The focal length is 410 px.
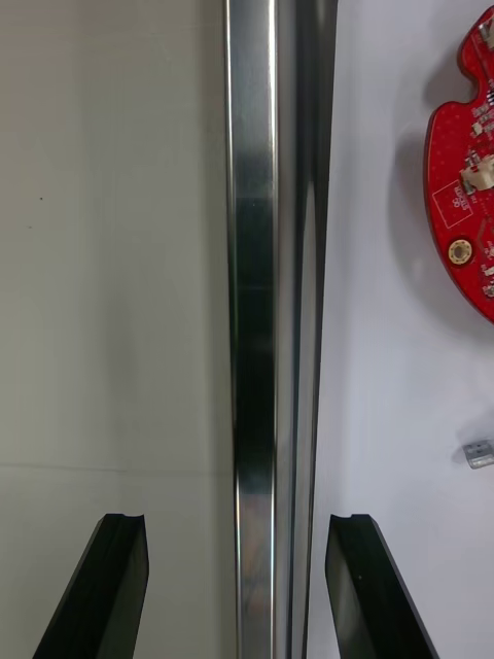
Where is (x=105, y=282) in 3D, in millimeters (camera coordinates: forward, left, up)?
(124, 40, 14)

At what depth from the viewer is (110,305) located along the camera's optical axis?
4.95 inches

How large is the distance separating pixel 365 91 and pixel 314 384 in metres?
0.080

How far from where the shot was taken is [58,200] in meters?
0.118

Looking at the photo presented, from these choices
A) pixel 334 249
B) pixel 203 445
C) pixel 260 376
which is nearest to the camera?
pixel 260 376

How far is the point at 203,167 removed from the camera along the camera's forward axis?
0.369ft

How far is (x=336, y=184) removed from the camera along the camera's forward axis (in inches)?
4.29

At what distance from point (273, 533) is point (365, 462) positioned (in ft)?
0.140

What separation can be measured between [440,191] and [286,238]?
1.55 inches

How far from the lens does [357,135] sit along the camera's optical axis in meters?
0.105

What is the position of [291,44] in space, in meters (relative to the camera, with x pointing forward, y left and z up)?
(0.082, -0.011, 0.058)

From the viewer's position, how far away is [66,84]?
0.110 m

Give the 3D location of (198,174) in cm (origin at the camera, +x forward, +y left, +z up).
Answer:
(11.3, 1.1, 4.3)

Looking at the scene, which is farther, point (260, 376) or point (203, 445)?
point (203, 445)

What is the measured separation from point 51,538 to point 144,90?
0.157 m

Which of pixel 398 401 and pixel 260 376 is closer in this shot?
pixel 260 376

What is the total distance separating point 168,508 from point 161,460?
20mm

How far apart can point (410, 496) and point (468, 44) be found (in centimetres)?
12.7

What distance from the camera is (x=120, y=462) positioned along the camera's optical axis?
14.1 centimetres

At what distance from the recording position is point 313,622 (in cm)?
15.0

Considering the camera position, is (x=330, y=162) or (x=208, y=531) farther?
(x=208, y=531)

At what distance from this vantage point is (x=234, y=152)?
0.270 ft

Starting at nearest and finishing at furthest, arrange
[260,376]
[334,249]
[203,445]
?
1. [260,376]
2. [334,249]
3. [203,445]
